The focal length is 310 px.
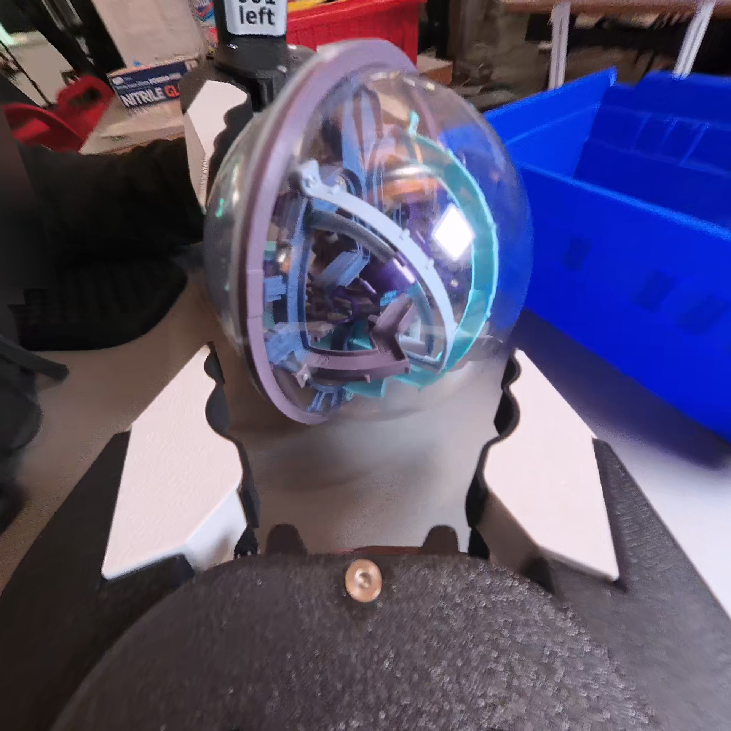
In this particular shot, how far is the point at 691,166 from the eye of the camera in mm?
266

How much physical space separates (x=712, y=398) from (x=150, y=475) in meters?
0.26

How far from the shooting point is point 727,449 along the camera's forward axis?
0.17 metres

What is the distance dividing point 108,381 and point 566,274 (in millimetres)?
362

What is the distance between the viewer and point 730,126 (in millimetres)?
242

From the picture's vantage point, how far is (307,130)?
0.09 m

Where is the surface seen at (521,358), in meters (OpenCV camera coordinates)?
(0.058, -0.002, 0.115)

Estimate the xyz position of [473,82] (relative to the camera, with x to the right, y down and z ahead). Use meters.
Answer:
(1.192, -3.131, 3.388)

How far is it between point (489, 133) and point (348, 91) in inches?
2.11

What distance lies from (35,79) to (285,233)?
20.166 feet

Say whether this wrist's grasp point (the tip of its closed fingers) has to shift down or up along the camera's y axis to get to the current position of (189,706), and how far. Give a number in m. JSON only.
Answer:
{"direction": "down", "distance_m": 0.057}

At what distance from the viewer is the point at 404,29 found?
2.066 ft

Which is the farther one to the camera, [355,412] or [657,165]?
[657,165]

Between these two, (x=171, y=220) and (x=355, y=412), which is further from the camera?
(x=171, y=220)

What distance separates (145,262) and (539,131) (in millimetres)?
417

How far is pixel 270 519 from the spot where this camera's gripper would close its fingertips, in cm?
11.9

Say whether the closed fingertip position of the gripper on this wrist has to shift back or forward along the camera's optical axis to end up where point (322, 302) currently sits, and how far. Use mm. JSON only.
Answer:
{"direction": "back", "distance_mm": 44}

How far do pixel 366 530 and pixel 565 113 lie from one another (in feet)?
1.30

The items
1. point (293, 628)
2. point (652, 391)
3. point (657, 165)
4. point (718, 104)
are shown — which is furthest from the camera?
point (657, 165)

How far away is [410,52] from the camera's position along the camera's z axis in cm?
66.1

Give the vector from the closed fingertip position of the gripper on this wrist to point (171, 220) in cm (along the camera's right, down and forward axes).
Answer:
(-19.8, -13.4, 16.2)

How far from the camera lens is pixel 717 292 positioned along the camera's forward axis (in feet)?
0.46

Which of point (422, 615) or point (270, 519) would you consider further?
point (270, 519)

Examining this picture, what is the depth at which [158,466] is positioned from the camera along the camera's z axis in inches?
2.85

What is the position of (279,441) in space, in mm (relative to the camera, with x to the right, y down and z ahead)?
(-58, 51, 207)

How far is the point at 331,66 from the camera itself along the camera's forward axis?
0.09 metres

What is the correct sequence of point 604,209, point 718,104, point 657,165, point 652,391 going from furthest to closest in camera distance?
point 657,165 > point 718,104 > point 652,391 > point 604,209
